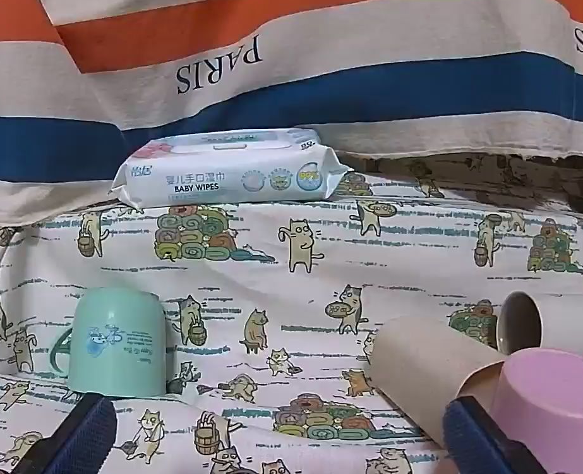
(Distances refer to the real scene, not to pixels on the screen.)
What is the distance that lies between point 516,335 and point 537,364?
25.3 cm

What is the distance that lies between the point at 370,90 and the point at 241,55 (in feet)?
0.48

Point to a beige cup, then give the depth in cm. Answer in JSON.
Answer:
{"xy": [430, 373], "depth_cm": 23.5}

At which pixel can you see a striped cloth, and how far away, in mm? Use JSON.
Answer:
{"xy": [278, 1], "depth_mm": 379}

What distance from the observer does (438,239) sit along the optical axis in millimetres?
364

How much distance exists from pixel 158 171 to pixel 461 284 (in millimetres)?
317

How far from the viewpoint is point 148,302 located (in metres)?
0.31

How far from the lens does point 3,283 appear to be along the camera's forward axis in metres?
0.31

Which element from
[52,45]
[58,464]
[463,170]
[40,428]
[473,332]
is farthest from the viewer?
[463,170]

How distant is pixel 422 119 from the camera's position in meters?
0.40

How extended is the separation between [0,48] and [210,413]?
38.4 cm

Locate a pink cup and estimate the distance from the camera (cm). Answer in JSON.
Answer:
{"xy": [556, 408], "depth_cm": 11.1}

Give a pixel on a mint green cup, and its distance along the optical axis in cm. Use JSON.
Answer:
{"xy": [116, 342], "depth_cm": 27.5}

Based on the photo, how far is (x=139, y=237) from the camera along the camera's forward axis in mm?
336

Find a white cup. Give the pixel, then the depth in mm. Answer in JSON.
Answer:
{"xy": [551, 323], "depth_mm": 293}

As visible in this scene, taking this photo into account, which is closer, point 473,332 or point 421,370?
point 421,370

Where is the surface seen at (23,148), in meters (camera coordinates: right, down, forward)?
(-0.257, -0.095, 0.305)

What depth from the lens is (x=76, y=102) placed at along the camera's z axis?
0.33m

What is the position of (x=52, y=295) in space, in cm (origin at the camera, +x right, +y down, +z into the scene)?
(-24.6, 5.4, 34.3)

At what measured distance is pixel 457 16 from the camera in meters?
0.35

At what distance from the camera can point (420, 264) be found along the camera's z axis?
367 mm

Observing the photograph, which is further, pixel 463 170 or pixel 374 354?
pixel 463 170
